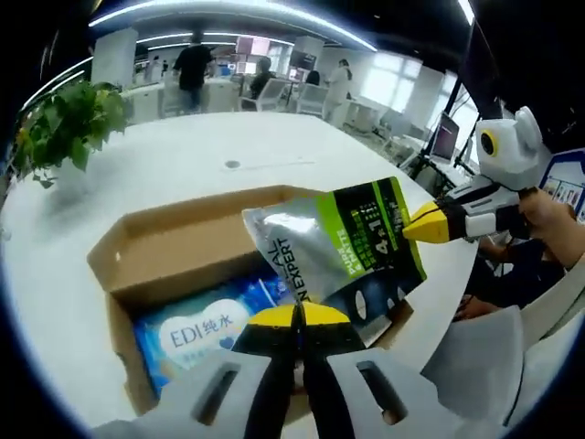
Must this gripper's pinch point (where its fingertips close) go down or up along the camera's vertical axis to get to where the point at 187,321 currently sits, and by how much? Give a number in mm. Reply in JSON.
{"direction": "down", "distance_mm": 61}

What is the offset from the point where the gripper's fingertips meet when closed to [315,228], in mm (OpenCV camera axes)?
(16, -42, 29)

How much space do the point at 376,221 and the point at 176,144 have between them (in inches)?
24.81

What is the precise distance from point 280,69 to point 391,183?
4.763m

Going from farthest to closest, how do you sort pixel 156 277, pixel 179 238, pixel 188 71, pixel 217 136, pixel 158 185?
pixel 188 71
pixel 217 136
pixel 158 185
pixel 179 238
pixel 156 277

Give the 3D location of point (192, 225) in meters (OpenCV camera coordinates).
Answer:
(-0.172, 0.012, 0.277)

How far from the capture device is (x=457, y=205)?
0.139 metres

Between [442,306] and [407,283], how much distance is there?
237mm

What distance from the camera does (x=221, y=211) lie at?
0.308m

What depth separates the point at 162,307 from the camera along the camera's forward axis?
0.159 m

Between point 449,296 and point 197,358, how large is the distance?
1.523ft

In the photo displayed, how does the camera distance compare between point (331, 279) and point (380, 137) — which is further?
point (380, 137)

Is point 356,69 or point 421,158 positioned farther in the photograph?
point 356,69

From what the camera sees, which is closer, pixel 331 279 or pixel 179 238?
pixel 331 279

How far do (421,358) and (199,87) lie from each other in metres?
3.030

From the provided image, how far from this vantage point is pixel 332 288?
0.139 meters

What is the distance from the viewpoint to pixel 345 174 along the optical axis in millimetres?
580

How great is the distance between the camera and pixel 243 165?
48.1 cm

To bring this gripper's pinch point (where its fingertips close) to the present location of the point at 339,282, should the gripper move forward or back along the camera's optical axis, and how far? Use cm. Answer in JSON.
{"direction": "forward", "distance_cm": 2.0}

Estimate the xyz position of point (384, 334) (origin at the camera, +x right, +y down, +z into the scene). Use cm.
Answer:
(9.5, 13.0, 17.3)

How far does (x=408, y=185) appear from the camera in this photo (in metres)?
0.670

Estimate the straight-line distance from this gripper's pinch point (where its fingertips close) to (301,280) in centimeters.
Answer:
1.1

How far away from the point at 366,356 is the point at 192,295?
0.647 feet

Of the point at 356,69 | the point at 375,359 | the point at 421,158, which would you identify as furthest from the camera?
the point at 356,69

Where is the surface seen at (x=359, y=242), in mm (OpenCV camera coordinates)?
(52, 21, 160)

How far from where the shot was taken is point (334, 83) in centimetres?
276.2

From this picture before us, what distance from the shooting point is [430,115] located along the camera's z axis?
327.3 centimetres
